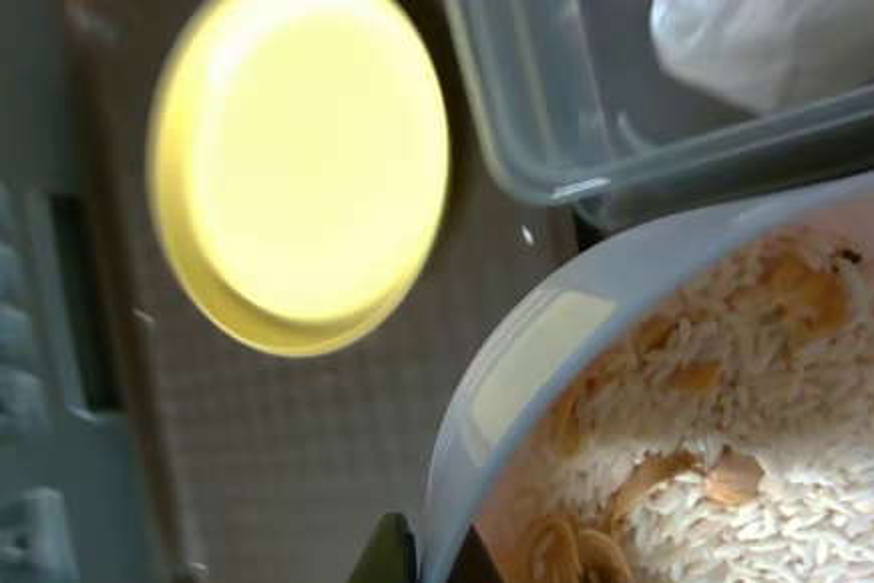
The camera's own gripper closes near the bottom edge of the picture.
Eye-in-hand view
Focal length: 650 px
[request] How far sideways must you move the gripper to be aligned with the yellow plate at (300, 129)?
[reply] left by 0.058 metres
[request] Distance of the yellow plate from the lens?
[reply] 0.327 metres
